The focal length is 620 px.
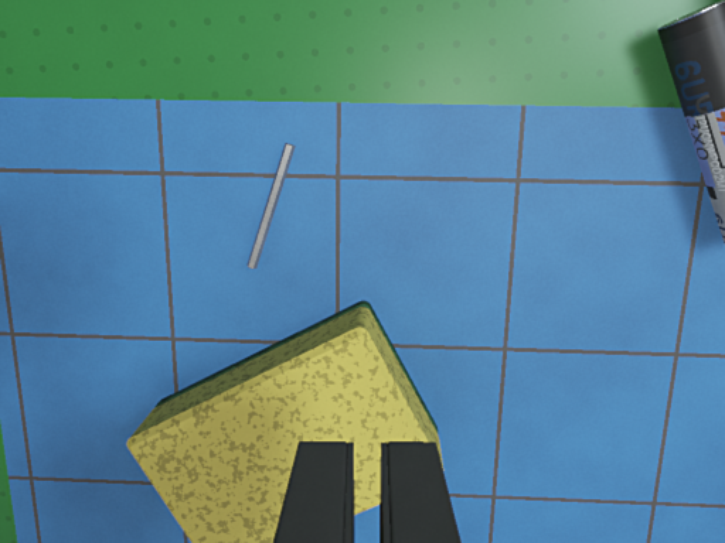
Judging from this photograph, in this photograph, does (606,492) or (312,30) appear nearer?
(312,30)

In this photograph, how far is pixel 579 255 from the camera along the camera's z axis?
0.205 metres

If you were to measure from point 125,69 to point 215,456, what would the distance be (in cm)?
12.5

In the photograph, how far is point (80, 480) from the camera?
0.772ft

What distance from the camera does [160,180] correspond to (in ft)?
0.675

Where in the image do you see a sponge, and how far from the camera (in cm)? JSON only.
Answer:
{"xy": [261, 420], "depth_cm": 19.2}

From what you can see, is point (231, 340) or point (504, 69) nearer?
point (504, 69)

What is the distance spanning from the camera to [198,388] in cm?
21.2

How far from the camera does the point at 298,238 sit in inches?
8.20

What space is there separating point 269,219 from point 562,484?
14.1 cm

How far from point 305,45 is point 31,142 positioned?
0.095 metres

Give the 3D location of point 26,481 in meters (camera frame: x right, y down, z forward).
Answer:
(-0.127, 0.080, 0.236)

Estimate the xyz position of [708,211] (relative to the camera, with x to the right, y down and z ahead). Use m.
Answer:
(0.111, -0.019, 0.200)

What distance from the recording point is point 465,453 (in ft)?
0.739

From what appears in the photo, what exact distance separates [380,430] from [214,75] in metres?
0.122

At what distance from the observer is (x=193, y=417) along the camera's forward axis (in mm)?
193

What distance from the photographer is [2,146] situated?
0.673 ft
